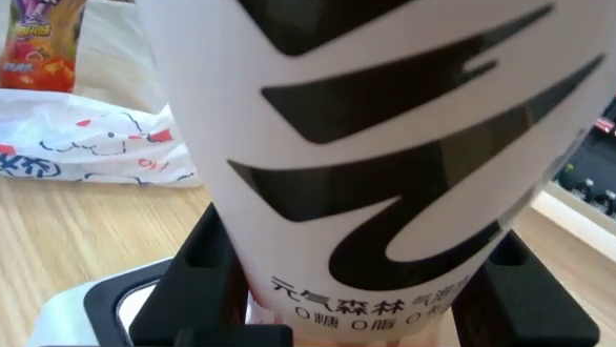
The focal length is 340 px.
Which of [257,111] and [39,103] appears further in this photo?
[39,103]

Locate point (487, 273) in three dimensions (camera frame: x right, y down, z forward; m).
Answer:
(0.040, 0.023, 0.076)

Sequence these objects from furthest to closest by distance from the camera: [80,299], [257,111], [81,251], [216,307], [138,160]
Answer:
1. [138,160]
2. [81,251]
3. [80,299]
4. [216,307]
5. [257,111]

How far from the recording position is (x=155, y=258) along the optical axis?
0.28 meters

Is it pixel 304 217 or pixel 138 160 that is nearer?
pixel 304 217

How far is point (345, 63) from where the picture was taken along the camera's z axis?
0.129ft

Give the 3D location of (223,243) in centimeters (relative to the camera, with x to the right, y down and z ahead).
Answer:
(-2.1, 1.8, 8.7)

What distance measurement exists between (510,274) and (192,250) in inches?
2.90

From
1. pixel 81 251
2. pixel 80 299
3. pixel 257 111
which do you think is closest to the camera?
pixel 257 111

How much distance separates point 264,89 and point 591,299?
1.620 feet

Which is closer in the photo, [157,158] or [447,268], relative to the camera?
[447,268]

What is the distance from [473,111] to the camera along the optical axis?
4.2 centimetres

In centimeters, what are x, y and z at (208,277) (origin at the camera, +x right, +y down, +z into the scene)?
(-2.2, 2.3, 7.6)

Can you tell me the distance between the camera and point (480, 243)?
0.06 m

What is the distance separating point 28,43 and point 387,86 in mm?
444

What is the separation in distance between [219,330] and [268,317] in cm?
2.8

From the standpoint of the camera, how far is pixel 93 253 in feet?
0.85

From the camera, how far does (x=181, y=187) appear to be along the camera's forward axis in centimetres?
36.1

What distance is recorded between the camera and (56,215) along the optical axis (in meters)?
0.27

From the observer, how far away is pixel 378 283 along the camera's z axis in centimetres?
6.5

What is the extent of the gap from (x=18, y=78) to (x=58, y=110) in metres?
0.12

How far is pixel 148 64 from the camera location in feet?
1.43
